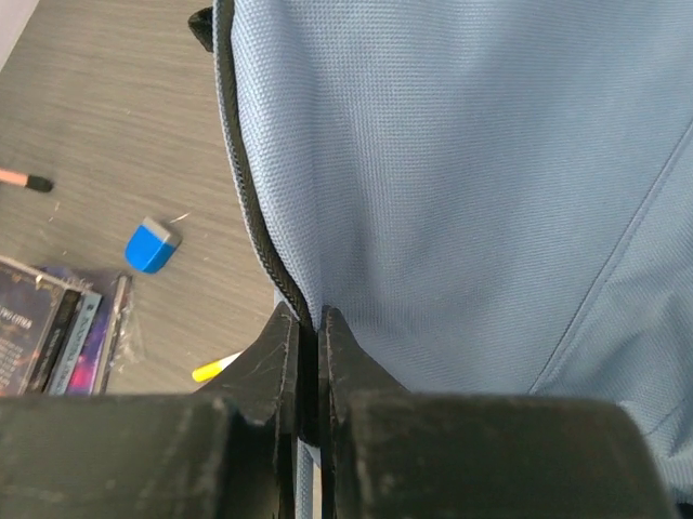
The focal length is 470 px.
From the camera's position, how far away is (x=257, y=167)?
10.6 cm

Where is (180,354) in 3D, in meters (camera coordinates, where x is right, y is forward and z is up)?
(-0.165, 0.453, -0.094)

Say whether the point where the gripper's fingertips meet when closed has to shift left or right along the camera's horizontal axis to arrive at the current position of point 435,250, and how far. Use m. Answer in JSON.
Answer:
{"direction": "right", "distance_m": 0.045}

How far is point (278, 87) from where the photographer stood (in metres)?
0.11

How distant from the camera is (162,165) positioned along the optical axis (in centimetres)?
52.4

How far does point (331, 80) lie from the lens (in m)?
0.12

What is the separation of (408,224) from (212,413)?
13.6cm

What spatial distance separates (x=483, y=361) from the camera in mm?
225

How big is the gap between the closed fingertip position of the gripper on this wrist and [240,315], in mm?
313

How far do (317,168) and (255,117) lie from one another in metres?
0.03

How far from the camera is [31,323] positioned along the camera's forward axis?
1.415 ft

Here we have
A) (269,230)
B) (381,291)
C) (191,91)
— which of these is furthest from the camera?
(191,91)

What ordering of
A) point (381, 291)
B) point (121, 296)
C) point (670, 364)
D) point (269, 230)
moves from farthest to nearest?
point (121, 296)
point (670, 364)
point (381, 291)
point (269, 230)

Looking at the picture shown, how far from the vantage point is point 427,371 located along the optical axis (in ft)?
0.67

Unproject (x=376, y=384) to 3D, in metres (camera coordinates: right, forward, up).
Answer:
(0.005, 0.083, -0.022)

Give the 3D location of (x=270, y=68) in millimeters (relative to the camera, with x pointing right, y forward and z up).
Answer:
(-17, 105, 43)

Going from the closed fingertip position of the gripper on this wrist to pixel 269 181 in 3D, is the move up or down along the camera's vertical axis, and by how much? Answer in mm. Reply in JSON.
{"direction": "up", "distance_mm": 35}

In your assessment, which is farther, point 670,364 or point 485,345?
point 670,364

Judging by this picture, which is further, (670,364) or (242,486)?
(670,364)

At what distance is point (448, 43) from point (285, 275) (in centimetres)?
8.9

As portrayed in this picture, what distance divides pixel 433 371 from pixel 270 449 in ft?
0.54

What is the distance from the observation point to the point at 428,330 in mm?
198

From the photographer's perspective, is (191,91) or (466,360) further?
(191,91)

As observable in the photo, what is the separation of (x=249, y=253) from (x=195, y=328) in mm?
91

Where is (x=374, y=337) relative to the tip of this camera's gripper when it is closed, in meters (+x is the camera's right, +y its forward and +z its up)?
(0.022, 0.026, -0.012)

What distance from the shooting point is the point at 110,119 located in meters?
0.57

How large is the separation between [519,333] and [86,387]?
419mm
